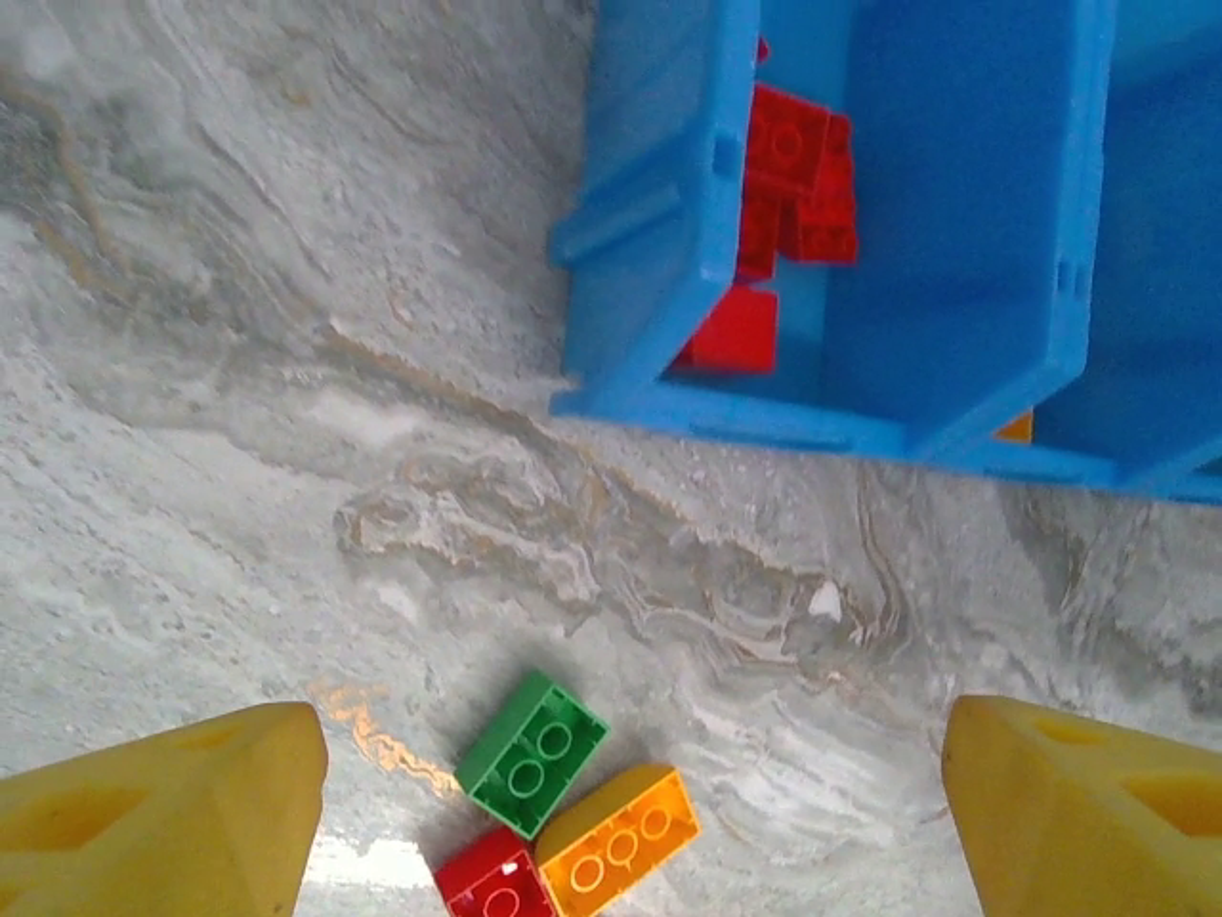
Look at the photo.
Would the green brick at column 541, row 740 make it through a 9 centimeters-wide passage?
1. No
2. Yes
2
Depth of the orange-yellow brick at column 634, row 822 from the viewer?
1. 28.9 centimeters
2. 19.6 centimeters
1
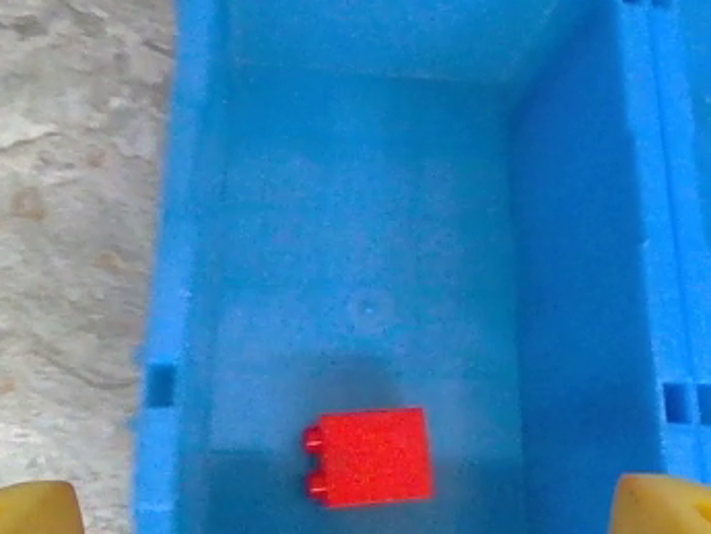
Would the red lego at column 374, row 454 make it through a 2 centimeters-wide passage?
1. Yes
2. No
2
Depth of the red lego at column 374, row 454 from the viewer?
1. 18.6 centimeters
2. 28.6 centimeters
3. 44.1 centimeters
2
